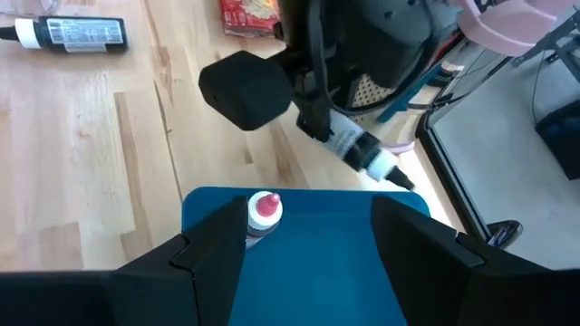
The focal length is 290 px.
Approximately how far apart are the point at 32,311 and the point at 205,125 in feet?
1.049

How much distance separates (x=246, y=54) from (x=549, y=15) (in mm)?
229

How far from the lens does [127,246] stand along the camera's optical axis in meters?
0.266

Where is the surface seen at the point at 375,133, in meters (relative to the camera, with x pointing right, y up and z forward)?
(0.113, 0.036, 0.383)

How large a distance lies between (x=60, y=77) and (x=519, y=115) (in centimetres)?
280.6

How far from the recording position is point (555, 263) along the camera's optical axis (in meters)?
1.693

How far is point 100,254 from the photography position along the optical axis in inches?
10.12

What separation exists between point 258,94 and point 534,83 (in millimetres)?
3266

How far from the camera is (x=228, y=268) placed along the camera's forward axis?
8.1cm

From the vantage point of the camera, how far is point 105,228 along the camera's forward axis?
0.266 m

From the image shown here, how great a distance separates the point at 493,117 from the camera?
212.2 centimetres

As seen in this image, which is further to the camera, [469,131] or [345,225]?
[469,131]

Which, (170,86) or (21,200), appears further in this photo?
(170,86)

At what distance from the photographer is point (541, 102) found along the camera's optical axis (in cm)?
237.4

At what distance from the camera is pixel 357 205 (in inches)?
12.94

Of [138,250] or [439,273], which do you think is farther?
[138,250]

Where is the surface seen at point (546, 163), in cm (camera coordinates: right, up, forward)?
(184.6, -1.7, 208.9)

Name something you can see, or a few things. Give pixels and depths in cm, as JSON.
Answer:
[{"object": "red-capped bottle", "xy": [261, 210], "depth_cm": 21.6}]
